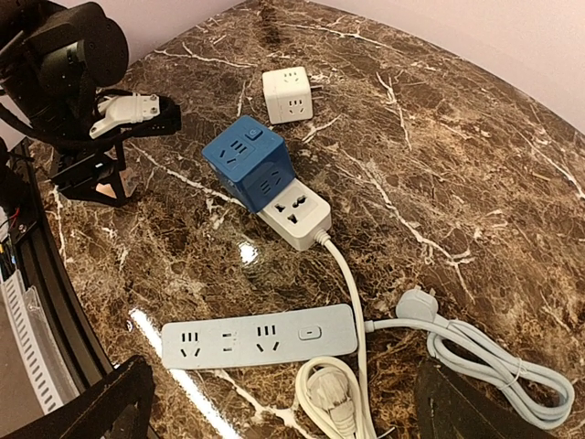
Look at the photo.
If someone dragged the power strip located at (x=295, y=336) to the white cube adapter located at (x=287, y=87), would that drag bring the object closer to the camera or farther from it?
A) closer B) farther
B)
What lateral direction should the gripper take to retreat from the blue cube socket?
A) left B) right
B)
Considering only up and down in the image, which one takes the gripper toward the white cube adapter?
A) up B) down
A)
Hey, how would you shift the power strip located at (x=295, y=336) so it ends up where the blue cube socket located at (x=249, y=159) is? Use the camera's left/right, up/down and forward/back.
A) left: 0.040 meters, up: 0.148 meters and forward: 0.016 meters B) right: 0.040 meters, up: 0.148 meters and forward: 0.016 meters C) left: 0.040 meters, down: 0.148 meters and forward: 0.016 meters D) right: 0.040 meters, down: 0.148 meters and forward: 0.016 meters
A)
